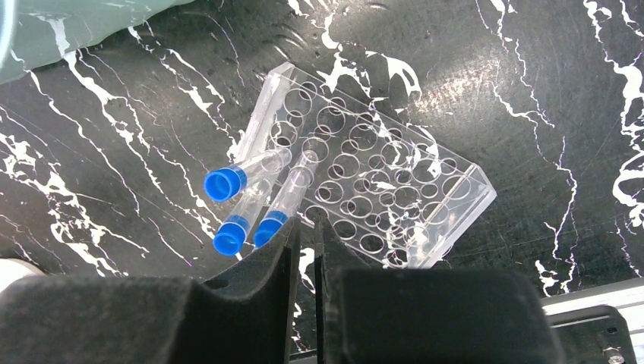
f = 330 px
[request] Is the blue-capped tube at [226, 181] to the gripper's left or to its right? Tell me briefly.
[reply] Left for the blue-capped tube at [226, 181].
